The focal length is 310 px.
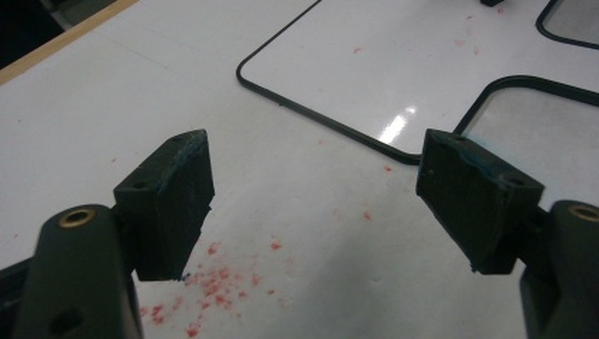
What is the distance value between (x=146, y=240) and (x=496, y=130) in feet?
0.550

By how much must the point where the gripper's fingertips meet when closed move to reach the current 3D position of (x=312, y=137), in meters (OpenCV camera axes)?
(0.003, -0.014, 0.073)

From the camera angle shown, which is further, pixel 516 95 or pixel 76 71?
pixel 76 71

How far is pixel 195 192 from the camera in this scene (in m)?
0.093

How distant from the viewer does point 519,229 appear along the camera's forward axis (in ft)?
0.227

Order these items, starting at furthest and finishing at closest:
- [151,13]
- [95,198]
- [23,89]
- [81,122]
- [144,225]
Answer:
[151,13], [23,89], [81,122], [95,198], [144,225]

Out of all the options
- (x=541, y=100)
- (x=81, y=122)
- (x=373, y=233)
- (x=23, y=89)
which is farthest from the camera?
(x=23, y=89)

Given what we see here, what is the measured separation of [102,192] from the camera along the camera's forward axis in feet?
0.620

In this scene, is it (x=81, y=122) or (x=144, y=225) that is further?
(x=81, y=122)

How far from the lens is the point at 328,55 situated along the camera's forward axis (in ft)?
0.716

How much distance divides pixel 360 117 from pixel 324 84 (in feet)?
0.131

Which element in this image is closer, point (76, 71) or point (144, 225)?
point (144, 225)

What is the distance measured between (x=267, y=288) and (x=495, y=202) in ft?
0.327

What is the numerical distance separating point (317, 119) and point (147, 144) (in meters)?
0.116

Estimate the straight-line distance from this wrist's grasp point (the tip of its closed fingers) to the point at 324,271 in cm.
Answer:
5.7

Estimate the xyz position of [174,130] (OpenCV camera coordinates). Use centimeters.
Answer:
(-8.6, -2.7, 20.9)

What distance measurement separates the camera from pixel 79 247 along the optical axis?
61mm

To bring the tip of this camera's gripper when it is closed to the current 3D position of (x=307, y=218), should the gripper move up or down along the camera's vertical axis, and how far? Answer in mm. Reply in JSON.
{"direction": "down", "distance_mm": 29}

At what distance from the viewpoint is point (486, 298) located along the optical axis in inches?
4.60

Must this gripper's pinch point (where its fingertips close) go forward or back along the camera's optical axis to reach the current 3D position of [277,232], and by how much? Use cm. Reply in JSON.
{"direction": "forward", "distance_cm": 4.3}

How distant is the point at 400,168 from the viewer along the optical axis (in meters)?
0.157

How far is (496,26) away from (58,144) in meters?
0.320

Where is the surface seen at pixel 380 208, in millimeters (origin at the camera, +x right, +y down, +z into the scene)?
(39, 18, 147)

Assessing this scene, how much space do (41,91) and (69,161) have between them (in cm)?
12.0

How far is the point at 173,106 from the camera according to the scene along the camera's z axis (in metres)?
0.226

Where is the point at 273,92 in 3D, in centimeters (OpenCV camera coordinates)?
(-1.8, -5.2, 20.6)

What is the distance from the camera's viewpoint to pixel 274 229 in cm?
15.2
